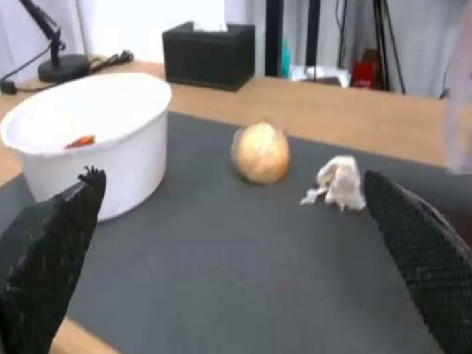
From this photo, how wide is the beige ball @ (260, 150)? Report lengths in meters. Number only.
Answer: 0.083
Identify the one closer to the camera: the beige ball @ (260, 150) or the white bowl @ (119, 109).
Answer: beige ball
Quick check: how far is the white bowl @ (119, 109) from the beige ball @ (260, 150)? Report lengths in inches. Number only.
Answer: 10.2
